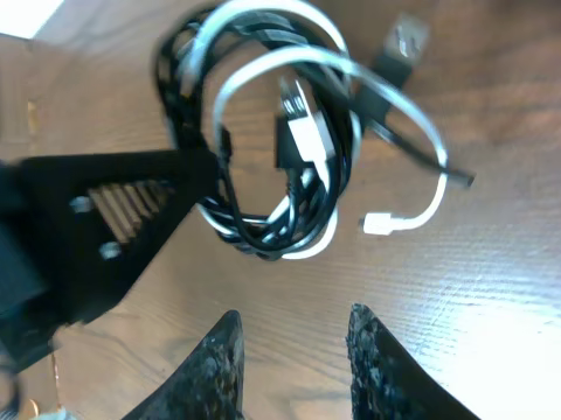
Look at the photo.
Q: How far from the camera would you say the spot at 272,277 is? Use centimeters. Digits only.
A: 35.2
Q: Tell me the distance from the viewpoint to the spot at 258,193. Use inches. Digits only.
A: 14.0
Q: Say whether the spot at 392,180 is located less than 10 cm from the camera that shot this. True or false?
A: False
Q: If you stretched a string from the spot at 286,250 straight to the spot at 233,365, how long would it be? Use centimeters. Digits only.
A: 10.0
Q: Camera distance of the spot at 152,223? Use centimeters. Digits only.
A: 16.2
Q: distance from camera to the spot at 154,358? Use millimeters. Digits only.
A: 523
